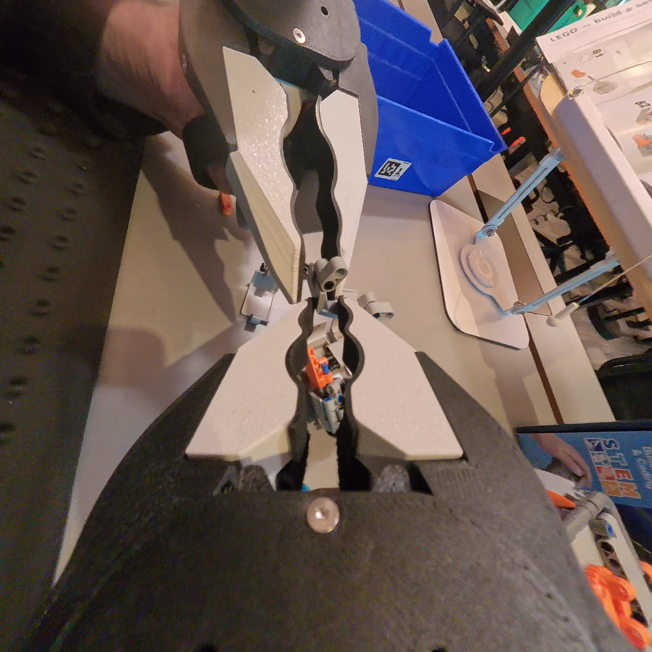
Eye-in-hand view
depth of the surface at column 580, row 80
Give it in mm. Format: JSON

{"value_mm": 295}

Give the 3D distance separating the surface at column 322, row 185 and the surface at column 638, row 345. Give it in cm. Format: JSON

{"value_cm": 417.3}

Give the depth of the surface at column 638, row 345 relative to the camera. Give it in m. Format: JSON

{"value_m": 2.800}

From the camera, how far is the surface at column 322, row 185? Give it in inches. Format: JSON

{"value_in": 5.4}

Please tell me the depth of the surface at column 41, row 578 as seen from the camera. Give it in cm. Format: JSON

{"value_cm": 12.3}

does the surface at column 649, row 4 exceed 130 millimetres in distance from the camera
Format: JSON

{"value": true}

